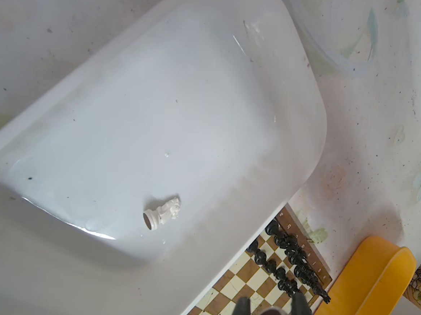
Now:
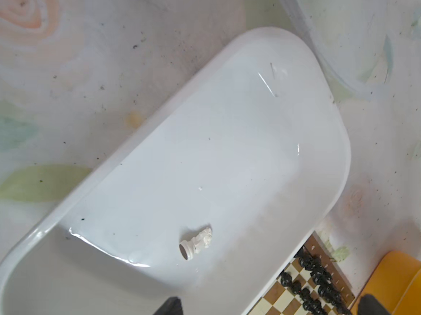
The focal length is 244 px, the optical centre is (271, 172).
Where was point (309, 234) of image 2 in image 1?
[280, 206]
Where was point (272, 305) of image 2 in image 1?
[245, 283]
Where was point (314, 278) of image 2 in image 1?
[290, 258]
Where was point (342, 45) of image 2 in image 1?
[324, 14]
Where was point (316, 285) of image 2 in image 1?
[292, 265]
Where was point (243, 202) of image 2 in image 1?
[215, 174]
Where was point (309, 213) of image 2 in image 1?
[282, 185]
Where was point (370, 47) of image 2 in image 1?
[353, 20]
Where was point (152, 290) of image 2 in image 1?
[114, 261]
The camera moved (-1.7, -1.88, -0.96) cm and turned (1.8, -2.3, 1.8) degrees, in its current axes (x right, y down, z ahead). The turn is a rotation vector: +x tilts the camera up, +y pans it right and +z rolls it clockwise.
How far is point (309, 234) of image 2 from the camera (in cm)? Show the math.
Same point in image 1: (280, 206)
Lens distortion: small, but non-square pixels can throw off triangulation
Depth by eye: about 23.1 cm
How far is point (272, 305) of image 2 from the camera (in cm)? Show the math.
Same point in image 1: (245, 283)
Lens distortion: small, but non-square pixels can throw off triangulation
Depth by eye: about 31.5 cm
